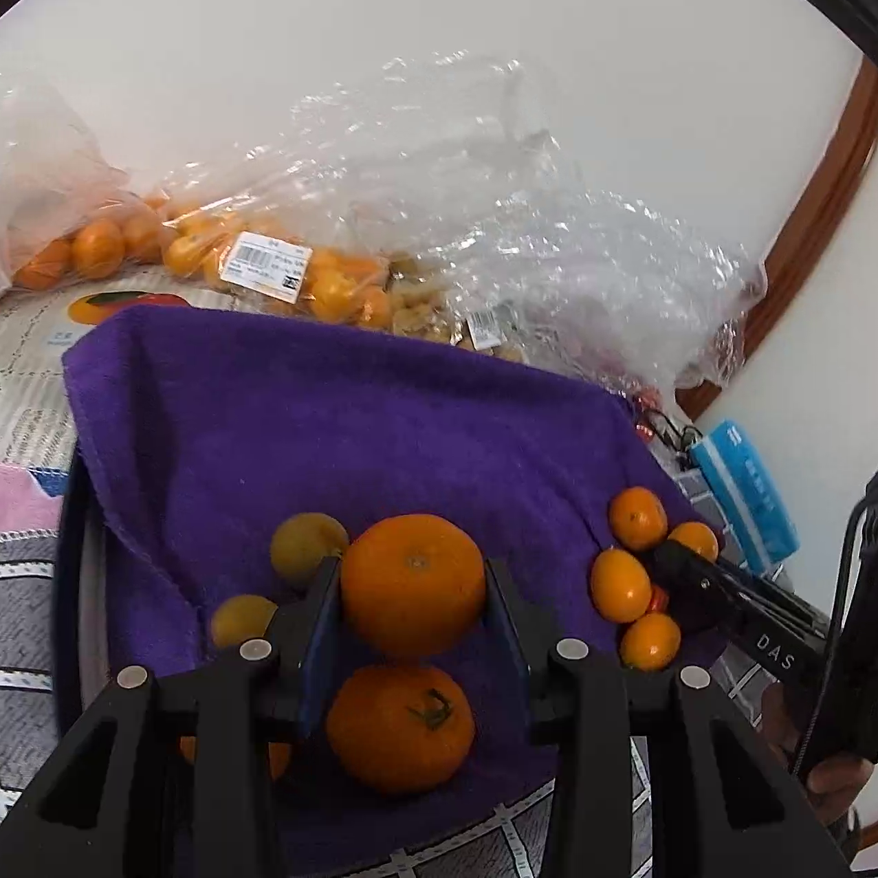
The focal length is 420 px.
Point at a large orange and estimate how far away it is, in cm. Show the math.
Location: (413, 575)
Edges: (341, 593), (484, 580)
Apparent span = √((484 - 341)² + (593 - 580)²) = 144 px
True span ≈ 3.7 cm
Depth = focal length × true span / apparent span = 420 × 3.7 / 144 = 10.8 cm
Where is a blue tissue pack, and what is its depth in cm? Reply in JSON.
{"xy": [734, 469], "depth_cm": 32.9}
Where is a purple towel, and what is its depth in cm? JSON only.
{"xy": [218, 426], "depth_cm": 17.0}
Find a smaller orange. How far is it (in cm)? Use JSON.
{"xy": [692, 535], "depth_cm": 19.6}
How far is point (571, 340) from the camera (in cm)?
30.0
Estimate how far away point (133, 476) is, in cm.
12.0
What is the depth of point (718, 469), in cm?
34.5
